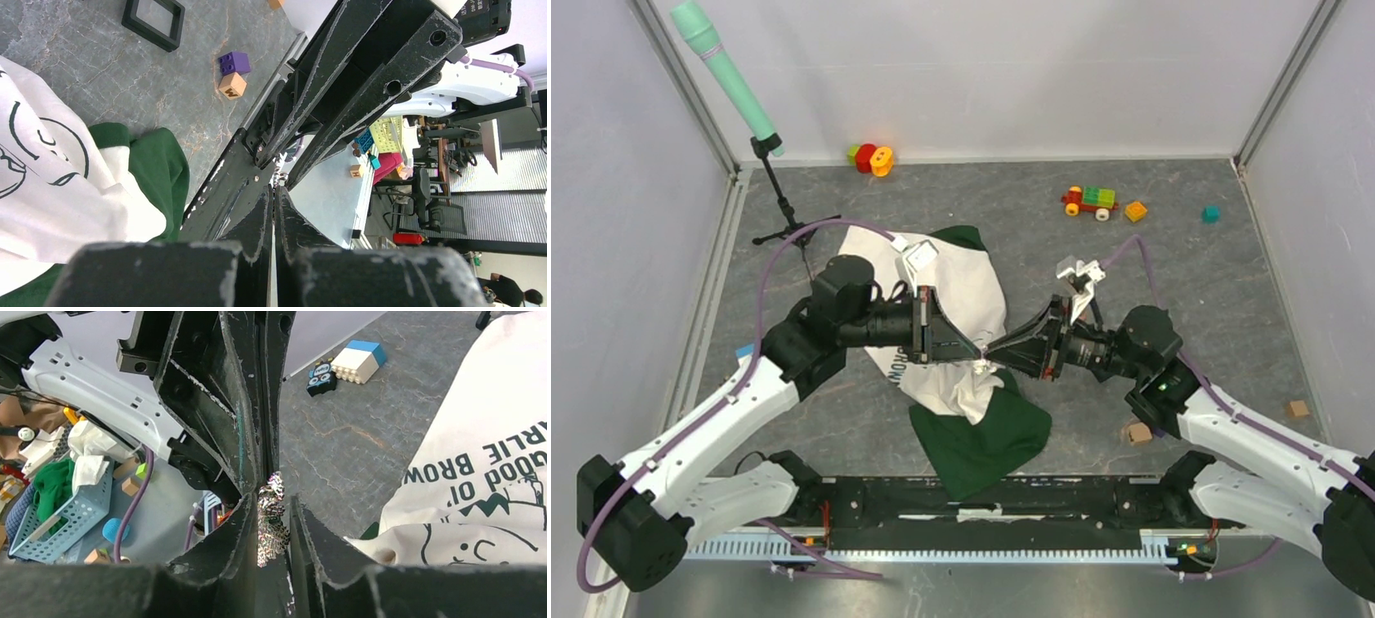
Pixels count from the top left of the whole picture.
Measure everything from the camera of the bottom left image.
the brooch at <271, 525> from gripper fingertips	1.1 centimeters
